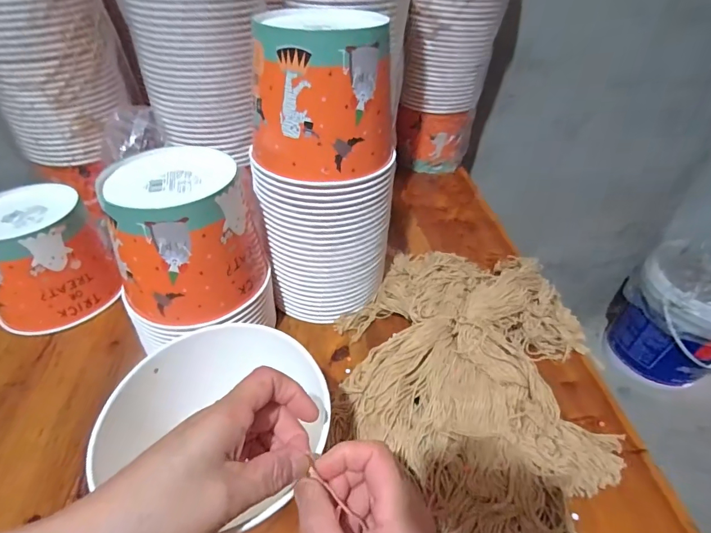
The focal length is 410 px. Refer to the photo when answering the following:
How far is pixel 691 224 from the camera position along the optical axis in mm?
1333

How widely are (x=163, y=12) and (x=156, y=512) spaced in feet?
1.738

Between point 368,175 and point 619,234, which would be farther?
point 619,234

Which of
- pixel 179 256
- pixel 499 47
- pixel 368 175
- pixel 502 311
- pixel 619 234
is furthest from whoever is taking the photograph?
pixel 619 234

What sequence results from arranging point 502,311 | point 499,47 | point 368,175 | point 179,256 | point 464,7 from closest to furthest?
point 179,256, point 368,175, point 502,311, point 464,7, point 499,47

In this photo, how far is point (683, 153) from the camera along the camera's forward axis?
1.173 metres

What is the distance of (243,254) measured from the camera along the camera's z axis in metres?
0.425

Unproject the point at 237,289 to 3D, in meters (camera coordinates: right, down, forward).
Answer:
(-0.125, 0.024, 0.428)

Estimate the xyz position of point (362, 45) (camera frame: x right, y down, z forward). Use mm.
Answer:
(6, -194, 363)

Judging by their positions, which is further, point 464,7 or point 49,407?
point 464,7

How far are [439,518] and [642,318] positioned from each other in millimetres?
1178

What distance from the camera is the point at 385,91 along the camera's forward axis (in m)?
0.403

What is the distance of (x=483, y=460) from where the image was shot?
35.4cm

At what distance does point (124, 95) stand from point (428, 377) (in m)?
0.601

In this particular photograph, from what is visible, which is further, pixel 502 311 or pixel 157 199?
pixel 502 311

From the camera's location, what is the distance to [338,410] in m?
0.420

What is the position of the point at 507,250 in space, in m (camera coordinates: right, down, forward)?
(0.244, -0.025, 0.676)

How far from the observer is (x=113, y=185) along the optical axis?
0.388 meters

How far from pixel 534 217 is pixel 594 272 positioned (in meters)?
0.346

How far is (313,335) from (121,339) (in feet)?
0.800

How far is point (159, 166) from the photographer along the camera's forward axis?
16.57 inches

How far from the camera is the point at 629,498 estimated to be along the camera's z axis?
0.380 metres

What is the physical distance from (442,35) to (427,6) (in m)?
0.052
